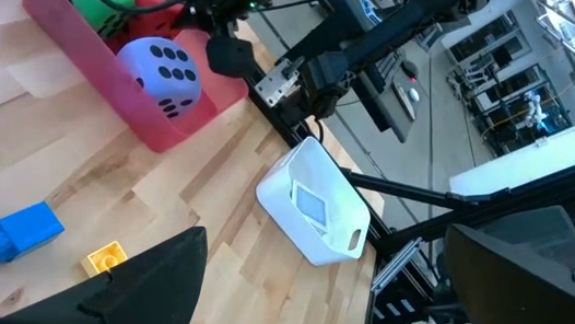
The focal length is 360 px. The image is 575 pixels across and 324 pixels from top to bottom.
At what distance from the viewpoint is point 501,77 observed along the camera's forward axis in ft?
15.585

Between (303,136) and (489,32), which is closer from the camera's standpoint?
(303,136)

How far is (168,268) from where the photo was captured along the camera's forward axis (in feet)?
0.263

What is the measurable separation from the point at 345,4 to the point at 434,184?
125.95 inches

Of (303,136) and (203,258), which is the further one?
(303,136)

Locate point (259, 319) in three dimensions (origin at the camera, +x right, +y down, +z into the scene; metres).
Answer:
(-0.037, 0.211, 0.468)

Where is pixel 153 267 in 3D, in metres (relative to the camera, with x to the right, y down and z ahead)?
(-0.029, 0.023, 0.076)

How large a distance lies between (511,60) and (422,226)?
501.1cm

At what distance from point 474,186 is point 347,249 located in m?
3.885

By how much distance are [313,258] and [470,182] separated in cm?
395.7

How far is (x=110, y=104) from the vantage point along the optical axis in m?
0.448

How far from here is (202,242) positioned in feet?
0.334

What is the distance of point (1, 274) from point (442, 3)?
606mm

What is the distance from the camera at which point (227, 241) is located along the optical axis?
489 mm

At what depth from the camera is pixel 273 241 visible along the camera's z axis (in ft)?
1.818

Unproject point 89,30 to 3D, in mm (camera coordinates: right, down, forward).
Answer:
(-219, -145, 399)

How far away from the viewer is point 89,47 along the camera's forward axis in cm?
41.3

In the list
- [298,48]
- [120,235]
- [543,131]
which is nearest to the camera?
[120,235]

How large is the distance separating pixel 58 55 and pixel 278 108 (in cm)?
37.0

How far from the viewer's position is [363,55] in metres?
0.593

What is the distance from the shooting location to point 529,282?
0.232 ft

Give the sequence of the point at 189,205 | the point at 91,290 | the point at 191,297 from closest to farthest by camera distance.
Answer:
the point at 91,290 → the point at 191,297 → the point at 189,205

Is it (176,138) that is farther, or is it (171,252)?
(176,138)
